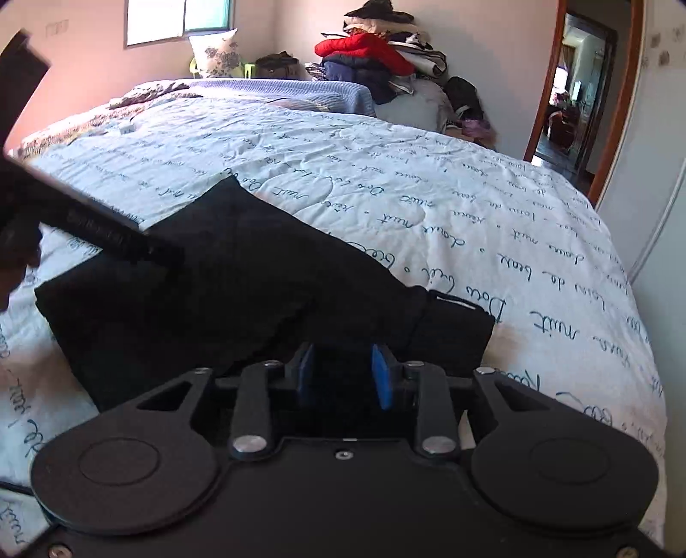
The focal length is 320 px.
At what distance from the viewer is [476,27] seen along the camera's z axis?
1718mm

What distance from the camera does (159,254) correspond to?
17.9cm

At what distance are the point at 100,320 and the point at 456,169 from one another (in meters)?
0.489

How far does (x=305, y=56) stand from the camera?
8.306 feet

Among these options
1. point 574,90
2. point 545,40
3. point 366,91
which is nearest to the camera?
point 366,91

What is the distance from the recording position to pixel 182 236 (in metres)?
0.236

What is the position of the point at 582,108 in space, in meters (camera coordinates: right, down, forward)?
(3.038, -2.197, 2.831)

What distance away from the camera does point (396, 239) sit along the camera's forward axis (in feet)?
0.927

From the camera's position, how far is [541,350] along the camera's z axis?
0.187 meters

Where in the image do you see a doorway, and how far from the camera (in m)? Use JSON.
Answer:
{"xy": [575, 98], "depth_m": 2.865}

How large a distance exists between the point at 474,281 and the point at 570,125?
4.464 m

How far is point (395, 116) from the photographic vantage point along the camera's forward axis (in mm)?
1899

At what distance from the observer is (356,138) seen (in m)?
0.548

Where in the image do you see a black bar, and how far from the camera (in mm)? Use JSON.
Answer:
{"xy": [107, 235], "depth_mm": 130}

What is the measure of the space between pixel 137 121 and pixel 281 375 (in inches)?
35.77

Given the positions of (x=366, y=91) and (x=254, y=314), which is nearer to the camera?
(x=254, y=314)

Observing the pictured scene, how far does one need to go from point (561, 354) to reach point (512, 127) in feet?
8.206

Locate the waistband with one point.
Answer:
(454, 301)

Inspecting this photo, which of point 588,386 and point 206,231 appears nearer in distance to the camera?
point 588,386

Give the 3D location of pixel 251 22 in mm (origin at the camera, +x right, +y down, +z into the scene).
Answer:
(-911, -2496, 2276)
